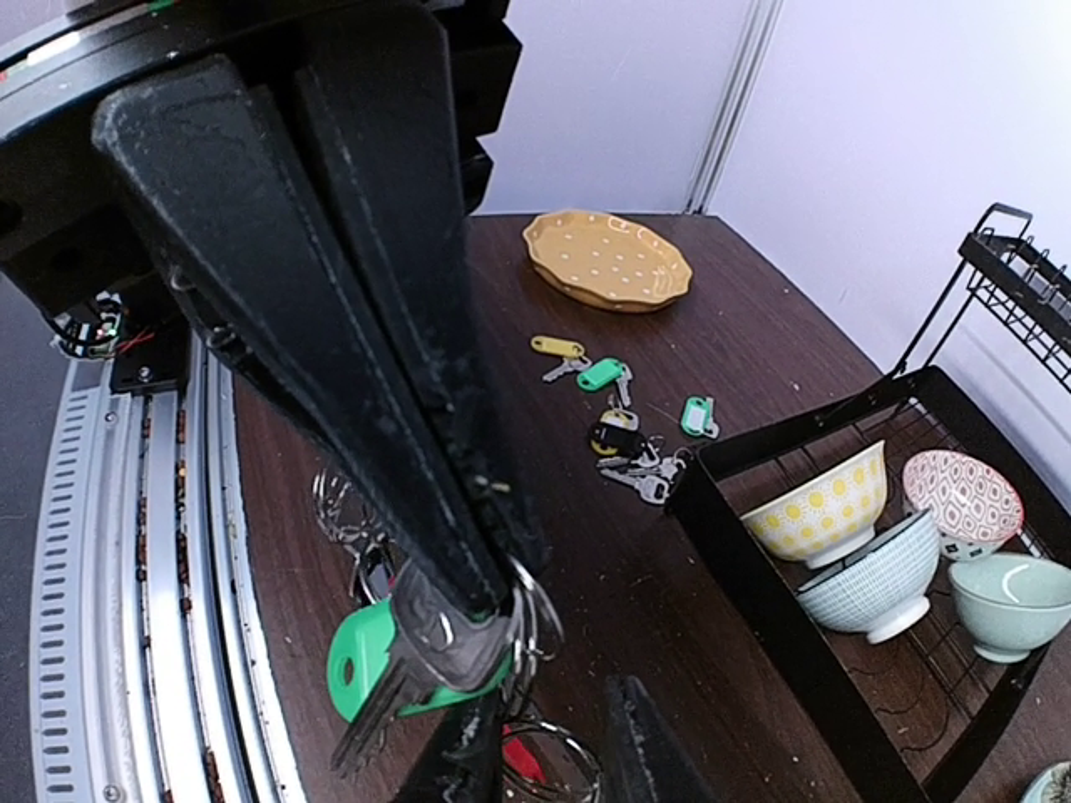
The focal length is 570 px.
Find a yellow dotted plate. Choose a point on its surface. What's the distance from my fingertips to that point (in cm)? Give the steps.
Where the fingertips would meet: pixel (551, 702), depth ~ 9.2 cm
Yellow dotted plate: pixel (604, 260), depth ~ 63.5 cm
Ahead = object depth - fingertip depth = 63.5 - 9.2 = 54.3 cm
Right of the fingertips ~ 7.0 cm
Down from the fingertips ~ -21.1 cm
Straight-line distance = sqrt(ahead**2 + right**2 + down**2) = sqrt(54.3**2 + 7.0**2 + (-21.1)**2) = 58.7 cm
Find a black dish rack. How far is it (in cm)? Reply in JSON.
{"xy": [912, 710], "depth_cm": 30.0}
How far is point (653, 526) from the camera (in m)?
0.399
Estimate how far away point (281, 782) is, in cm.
22.8
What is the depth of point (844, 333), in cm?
67.3
